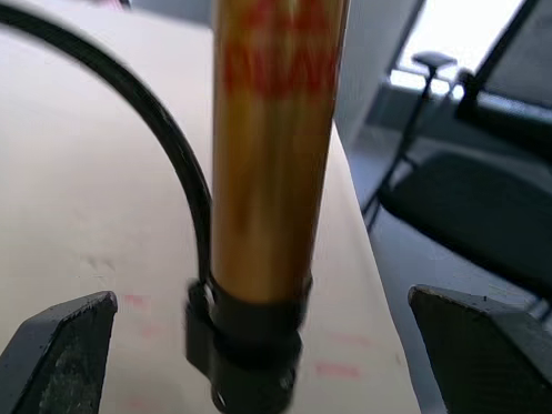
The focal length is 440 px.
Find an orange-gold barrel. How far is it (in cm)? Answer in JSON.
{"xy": [278, 40], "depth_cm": 7.1}
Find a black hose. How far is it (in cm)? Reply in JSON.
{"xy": [159, 120], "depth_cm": 11.1}
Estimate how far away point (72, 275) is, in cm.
19.0
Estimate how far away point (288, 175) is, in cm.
7.9
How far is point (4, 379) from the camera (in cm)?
6.2
